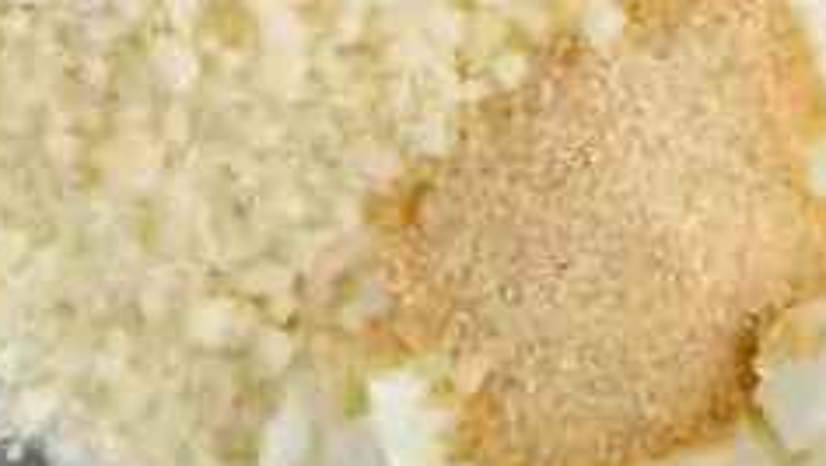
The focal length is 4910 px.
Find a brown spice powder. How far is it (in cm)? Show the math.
Position in the image: (621, 236)
Edge pixels: (460, 453), (789, 5)
Size in pixels = √((789 − 460)² + (453 − 5)²) = 556 px
Real size ≈ 4.5 cm
Distance = focal length × real size ÷ size in pixels = 4910 × 4.5 ÷ 556 = 39.7 cm
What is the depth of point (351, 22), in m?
0.391
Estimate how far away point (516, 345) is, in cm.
39.5
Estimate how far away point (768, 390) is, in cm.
39.7
